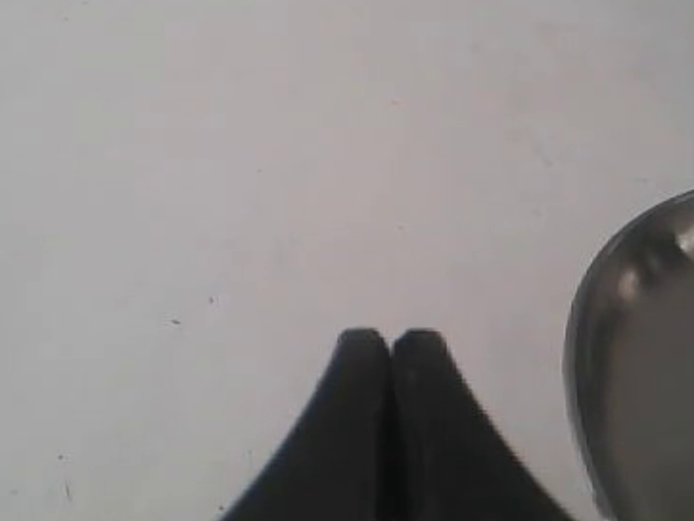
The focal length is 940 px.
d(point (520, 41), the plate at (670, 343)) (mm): 225
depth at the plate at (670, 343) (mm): 339
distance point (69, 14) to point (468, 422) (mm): 457
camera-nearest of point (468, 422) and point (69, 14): point (468, 422)
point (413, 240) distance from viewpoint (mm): 373
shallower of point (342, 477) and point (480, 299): point (342, 477)
